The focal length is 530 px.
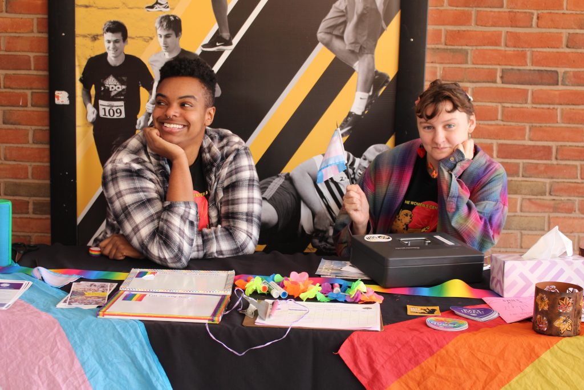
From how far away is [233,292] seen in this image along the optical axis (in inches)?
60.3

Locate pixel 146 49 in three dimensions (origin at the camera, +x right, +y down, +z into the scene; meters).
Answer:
(-0.73, -0.73, 2.65)

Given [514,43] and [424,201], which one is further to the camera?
[514,43]

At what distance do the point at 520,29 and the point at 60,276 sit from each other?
7.72ft

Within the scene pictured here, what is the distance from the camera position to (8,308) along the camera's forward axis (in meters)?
1.36

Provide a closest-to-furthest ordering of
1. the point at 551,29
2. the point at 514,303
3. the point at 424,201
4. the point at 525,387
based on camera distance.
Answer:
the point at 525,387, the point at 514,303, the point at 424,201, the point at 551,29

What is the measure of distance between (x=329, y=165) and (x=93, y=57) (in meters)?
1.45

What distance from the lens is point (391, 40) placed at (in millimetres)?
2598

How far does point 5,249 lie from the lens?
1.73 meters

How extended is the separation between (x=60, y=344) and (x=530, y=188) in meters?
2.31

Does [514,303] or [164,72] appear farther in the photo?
[164,72]

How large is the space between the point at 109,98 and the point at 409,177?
61.1 inches

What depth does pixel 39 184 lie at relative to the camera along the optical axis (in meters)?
2.76

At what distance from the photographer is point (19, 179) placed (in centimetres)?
276

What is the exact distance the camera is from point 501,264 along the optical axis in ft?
4.96

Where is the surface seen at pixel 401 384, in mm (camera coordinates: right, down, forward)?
(252, 435, 1209)

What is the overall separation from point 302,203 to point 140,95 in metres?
0.99

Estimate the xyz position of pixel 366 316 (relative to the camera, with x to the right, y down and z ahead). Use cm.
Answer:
(19, 31, 136)

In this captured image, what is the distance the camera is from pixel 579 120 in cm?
264

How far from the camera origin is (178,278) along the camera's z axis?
1.62m

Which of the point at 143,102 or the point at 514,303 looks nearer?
the point at 514,303

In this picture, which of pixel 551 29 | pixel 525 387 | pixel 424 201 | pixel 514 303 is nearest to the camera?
pixel 525 387

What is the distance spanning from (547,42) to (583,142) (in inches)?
21.0
